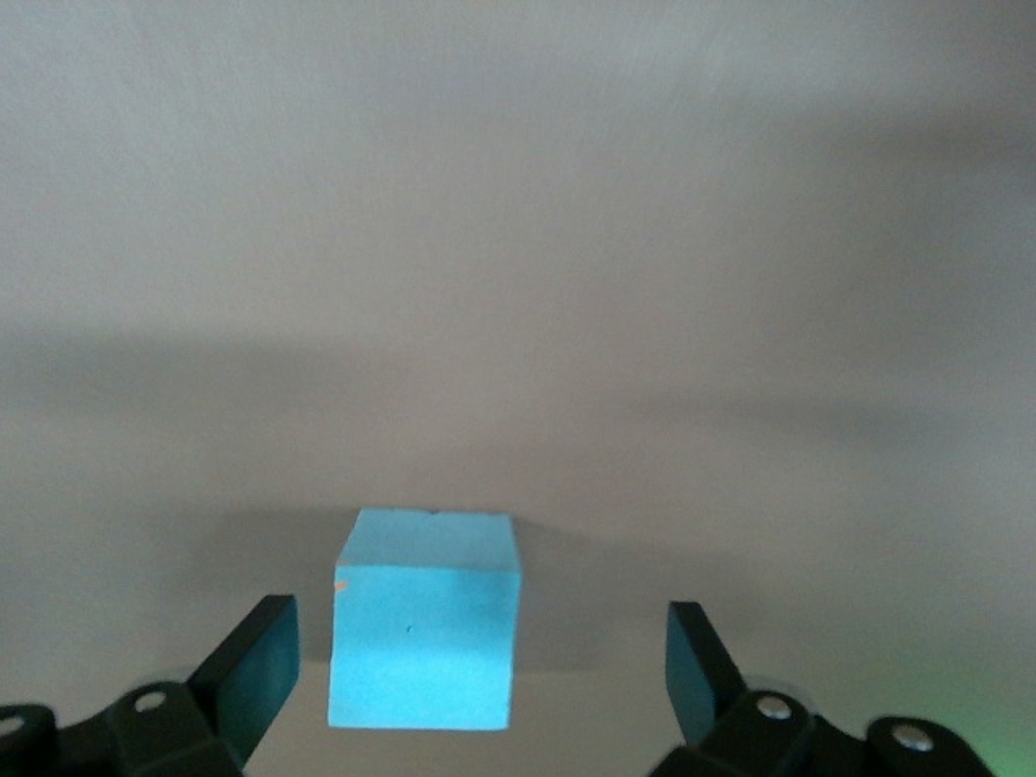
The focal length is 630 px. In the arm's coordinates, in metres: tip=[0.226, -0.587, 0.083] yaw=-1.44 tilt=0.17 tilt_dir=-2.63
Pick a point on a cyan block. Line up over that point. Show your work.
Cyan block: at (428, 624)
Spot straight below the gripper: (483, 492)
Error right in the image ≈ -0.019 m
Error up in the image ≈ -0.022 m
Image right, in the arm's axes = (cos(yaw), sin(yaw)) = (cos(-1.44), sin(-1.44)) = (0.130, -0.991)
Image up, in the arm's axes = (-sin(yaw), cos(yaw)) = (0.991, 0.130)
Move = error right * image right + error up * image up = -0.019 * (0.130, -0.991) + (-0.022) * (0.991, 0.130) = (-0.024, 0.016) m
Goal = tip + move = (0.226, -0.587) + (-0.024, 0.016) = (0.202, -0.571) m
Distance to move = sqrt((-0.024)^2 + 0.016^2) = 0.029 m
Lined up to begin with (within 0.02 m)? 0.029 >= 0.02, so no
